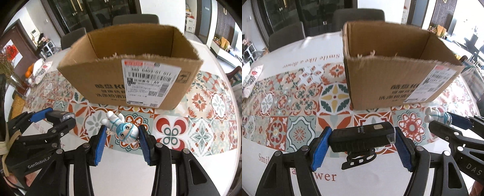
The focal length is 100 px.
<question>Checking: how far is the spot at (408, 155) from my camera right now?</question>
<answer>0.069 m</answer>
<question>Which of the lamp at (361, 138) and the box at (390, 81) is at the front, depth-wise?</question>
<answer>The lamp</answer>
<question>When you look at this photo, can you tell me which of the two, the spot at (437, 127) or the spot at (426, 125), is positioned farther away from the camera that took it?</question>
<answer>The spot at (426, 125)</answer>
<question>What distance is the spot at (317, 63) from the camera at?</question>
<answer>0.339 m</answer>
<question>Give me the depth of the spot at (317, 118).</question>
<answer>0.231 m</answer>
